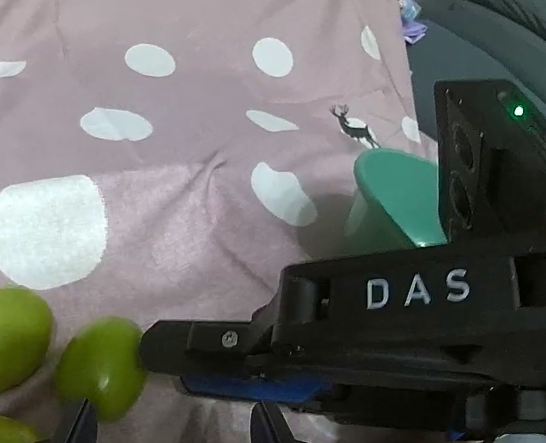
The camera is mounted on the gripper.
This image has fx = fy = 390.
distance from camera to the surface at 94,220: 200 millimetres
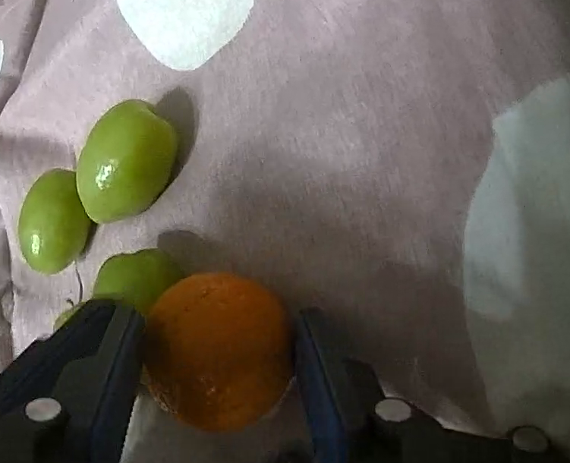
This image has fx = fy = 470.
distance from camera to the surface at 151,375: 114 millimetres
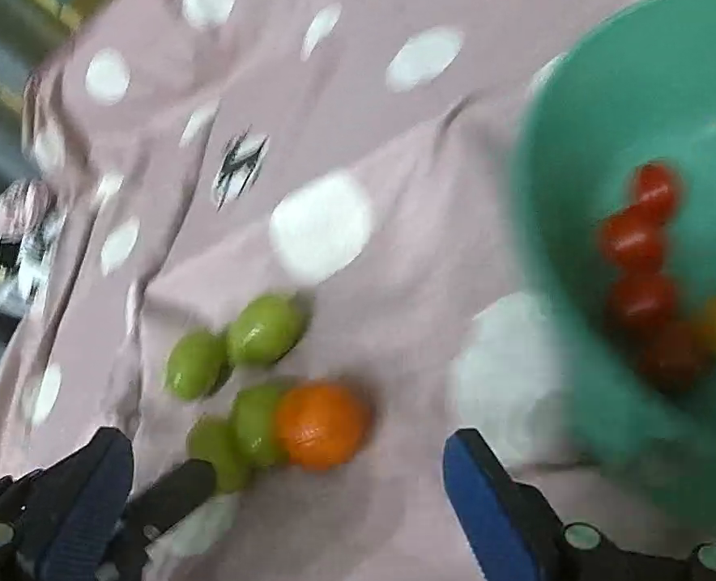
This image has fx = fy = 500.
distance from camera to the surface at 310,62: 469 millimetres
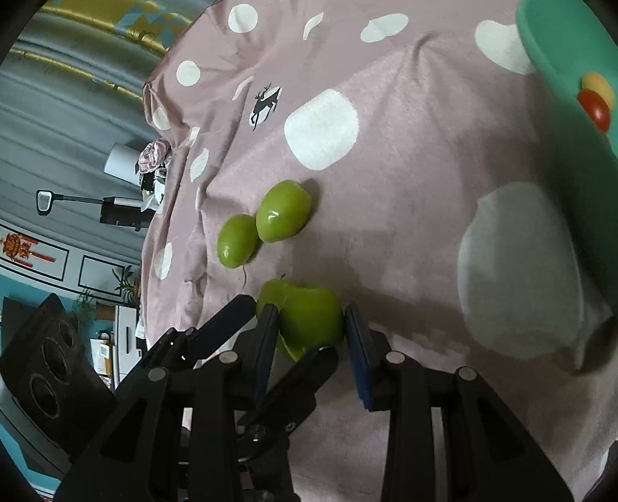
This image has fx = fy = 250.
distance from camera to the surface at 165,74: 404 millimetres
